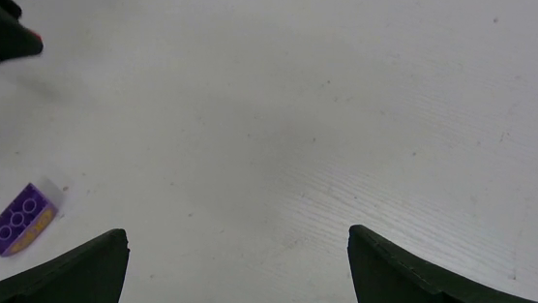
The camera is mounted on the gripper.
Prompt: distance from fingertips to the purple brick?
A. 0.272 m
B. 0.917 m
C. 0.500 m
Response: A.

